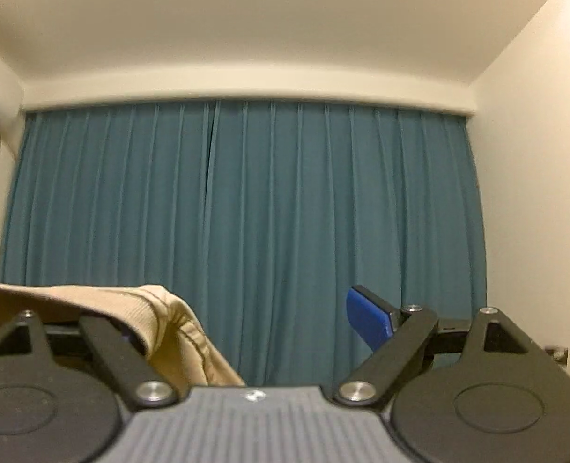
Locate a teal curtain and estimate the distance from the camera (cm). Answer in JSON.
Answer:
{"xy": [242, 236], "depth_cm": 187.7}

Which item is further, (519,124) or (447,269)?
(447,269)

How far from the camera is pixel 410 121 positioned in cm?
209.4

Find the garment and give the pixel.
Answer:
(56,299)

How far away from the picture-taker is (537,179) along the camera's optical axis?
1.434 meters

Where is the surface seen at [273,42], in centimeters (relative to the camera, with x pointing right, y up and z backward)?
(-4.8, 107.4, -178.4)

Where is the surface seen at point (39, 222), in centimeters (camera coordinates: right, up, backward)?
(-154.5, 3.4, -181.0)

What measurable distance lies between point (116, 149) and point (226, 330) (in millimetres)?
1269

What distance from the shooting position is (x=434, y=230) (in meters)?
1.957

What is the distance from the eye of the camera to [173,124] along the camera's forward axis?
1985 millimetres

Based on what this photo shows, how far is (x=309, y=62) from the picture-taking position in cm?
196.1

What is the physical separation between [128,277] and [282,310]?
869 mm

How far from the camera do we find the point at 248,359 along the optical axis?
1766mm

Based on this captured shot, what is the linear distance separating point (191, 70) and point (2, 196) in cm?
153.8

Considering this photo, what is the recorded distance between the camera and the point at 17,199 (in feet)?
5.950

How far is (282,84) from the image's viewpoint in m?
1.981

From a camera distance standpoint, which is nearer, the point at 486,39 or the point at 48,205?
the point at 486,39

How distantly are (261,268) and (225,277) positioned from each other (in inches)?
7.89
